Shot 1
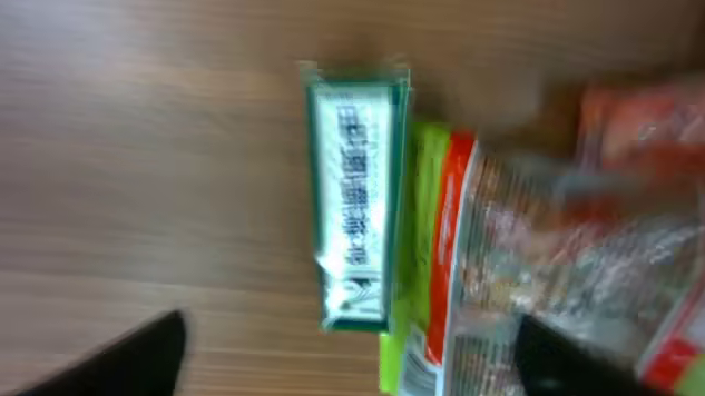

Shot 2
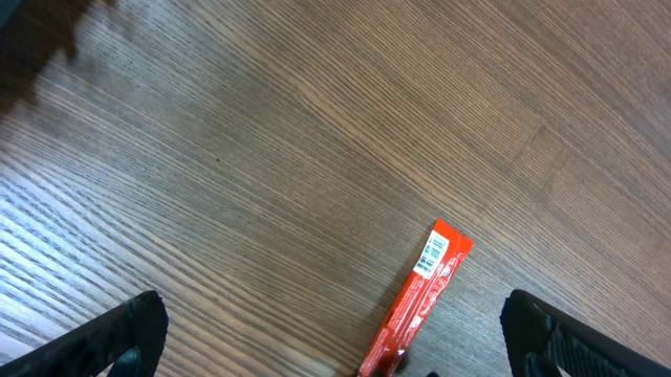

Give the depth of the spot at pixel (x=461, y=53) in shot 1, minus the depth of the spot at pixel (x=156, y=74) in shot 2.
-66 mm
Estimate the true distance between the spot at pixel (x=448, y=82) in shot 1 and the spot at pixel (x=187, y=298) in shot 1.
154 mm
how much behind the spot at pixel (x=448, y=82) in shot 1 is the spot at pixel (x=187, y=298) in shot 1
34 mm
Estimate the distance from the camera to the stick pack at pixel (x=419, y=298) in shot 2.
248 mm
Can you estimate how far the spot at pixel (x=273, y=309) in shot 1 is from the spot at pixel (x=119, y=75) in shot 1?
121 mm
